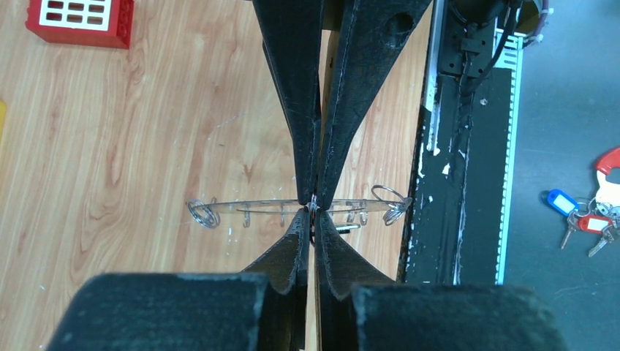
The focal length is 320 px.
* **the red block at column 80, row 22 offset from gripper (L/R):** Left by 26.6 cm.
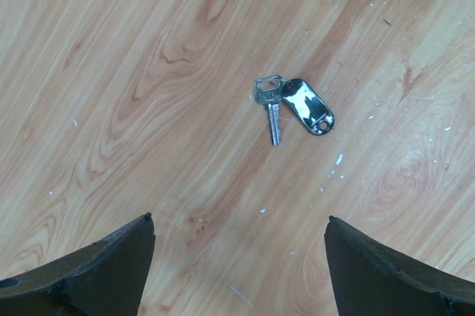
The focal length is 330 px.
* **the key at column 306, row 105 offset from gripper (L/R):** Right by 4.9 cm.
